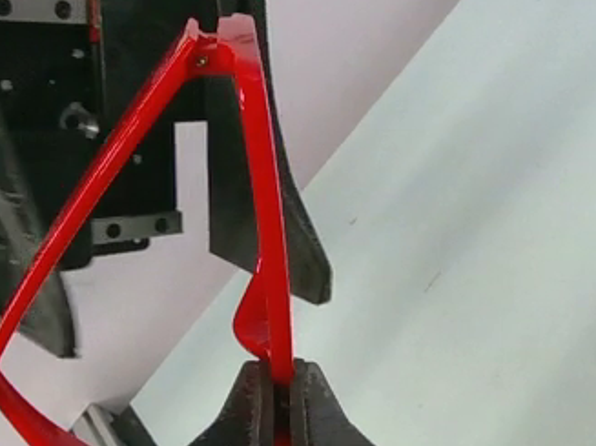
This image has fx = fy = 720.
The distance from the camera to the spot at (554,213) comes out to 635 mm.
Depth comparison of the spot at (256,124) and the spot at (374,208): the farther is the spot at (374,208).
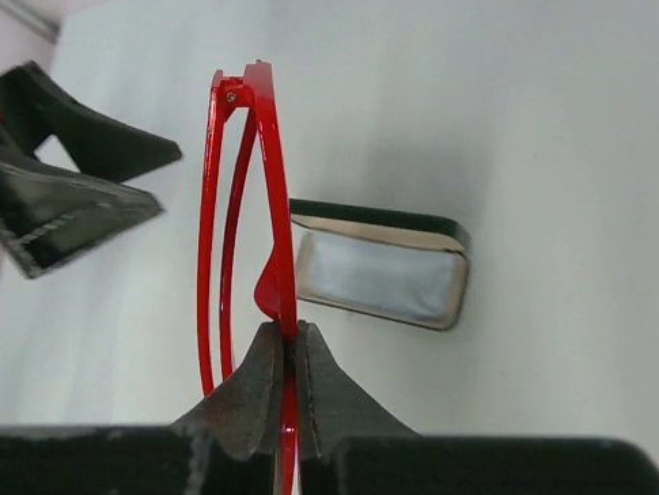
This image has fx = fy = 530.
The distance from the camera to the spot at (432,101) comes out to 525 mm.
Depth comparison of the spot at (458,78) and the spot at (105,71): the farther is the spot at (105,71).
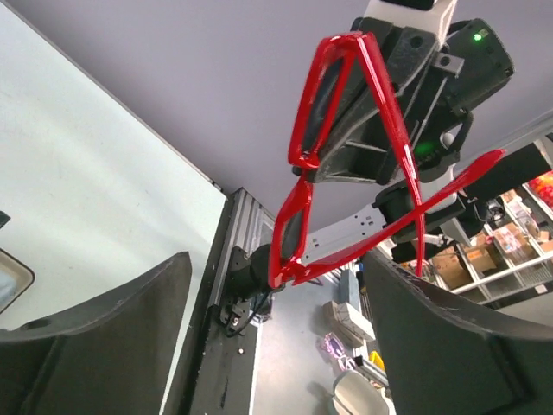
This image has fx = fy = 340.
The distance from the camera to the spot at (326,312) comes out to 935 mm.
Depth comparison of the spot at (66,261) and the spot at (64,119): the farther is the spot at (64,119).
